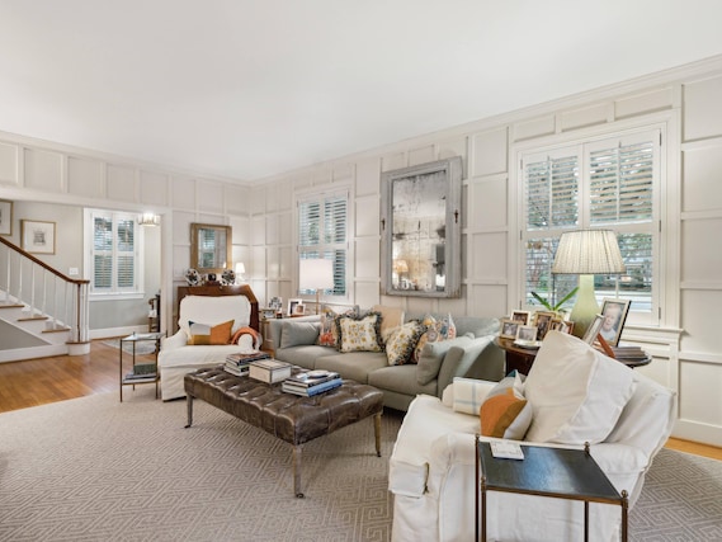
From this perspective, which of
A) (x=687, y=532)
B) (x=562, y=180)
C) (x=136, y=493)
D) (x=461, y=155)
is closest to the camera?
(x=687, y=532)

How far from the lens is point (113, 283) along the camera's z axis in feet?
24.3

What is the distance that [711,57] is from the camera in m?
2.60

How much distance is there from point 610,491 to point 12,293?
7.66 metres

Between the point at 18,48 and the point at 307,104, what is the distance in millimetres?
1999

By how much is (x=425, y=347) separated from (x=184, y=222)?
438 centimetres

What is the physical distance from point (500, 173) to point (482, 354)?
175cm

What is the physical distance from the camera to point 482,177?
148 inches

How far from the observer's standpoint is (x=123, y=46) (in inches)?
105

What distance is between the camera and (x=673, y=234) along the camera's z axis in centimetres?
278

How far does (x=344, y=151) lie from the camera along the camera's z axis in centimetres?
483

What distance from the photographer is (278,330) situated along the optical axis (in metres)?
4.14

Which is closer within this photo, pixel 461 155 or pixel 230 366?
pixel 230 366

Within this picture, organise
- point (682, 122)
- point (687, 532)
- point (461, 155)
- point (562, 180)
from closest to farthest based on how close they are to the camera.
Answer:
point (687, 532) < point (682, 122) < point (562, 180) < point (461, 155)

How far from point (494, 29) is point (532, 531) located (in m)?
2.65

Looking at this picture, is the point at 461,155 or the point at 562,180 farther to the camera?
the point at 461,155

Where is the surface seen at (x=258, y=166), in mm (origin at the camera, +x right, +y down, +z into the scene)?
(-1461, -1489, 5603)

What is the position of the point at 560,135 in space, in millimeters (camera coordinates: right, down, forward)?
(1738, -1181, 3294)

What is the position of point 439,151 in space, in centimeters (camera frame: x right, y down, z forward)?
(84, -127, 409)

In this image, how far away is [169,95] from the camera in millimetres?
3387

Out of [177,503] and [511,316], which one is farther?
[511,316]

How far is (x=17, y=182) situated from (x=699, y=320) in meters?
6.62

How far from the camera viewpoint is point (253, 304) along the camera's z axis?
18.9 ft
